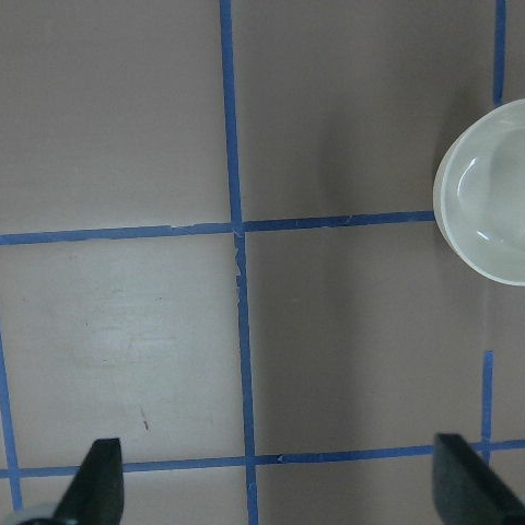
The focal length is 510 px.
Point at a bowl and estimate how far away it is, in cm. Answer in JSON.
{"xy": [508, 185], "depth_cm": 46.6}
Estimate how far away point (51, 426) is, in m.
0.504
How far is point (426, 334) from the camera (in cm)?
49.4
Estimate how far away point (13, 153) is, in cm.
46.0
